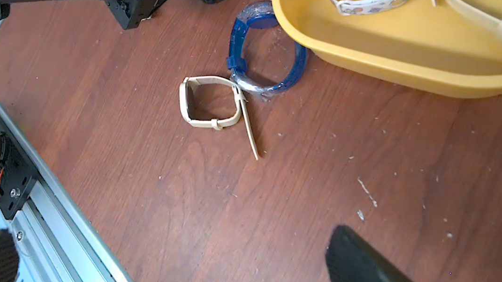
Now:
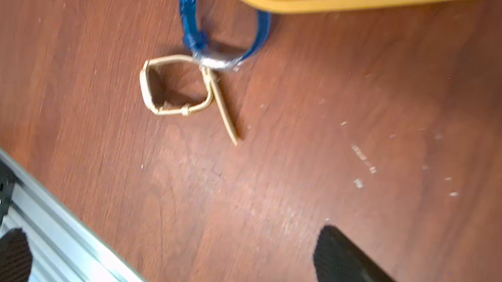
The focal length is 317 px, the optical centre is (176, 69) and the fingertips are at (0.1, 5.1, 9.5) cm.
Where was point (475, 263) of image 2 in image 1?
out of view
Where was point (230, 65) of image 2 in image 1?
[260, 91]
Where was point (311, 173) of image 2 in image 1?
[317, 201]
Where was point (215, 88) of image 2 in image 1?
[243, 107]
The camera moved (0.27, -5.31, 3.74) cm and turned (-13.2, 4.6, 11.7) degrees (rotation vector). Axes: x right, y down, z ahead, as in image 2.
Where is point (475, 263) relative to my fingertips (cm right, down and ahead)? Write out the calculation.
Same point in image 1: out of view, so can't triangulate
Depth by eye ≈ 17.3 cm
Right of the camera ≈ 16.4 cm
Down from the camera ≈ 10.0 cm
Offset = (right, down, depth) − fingertips = (16.4, 10.0, 17.3) − (0.1, 5.1, 9.5) = (16.3, 4.9, 7.8) cm
Between the fingers? no
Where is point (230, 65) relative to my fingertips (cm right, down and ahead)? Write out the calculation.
Same point in image 1: (260, 91)
Lens distortion: small
Without the rotation = (260, 91) rotated by (13.2, -4.6, -11.7) degrees = (230, 3)
Disparity in y = 3 − 65 = -62 px
Pixels from centre = 3 − 69 = -66 px
Depth = (focal length × move down − pixels from centre × move ahead) ÷ disparity = (317 × (-5.31) − (-66) × 3.74) ÷ (-62) = (-1683.27 − (-246.84)) ÷ (-62) = -1436.43 ÷ (-62) = 23.2 cm
Right of the camera = (x − centre x) × depth ÷ focal length = (230 − 176) × 23.2 ÷ 317 = 4.0 cm
Down from the camera = (y − centre y) × depth ÷ focal length = (65 − 69) × 23.2 ÷ 317 = -0.3 cm
Offset = (right, down, depth) − fingertips = (4.0, -0.3, 23.2) − (0.1, 5.1, 9.5) = (3.9, -5.4, 13.7) cm
Between the fingers? no
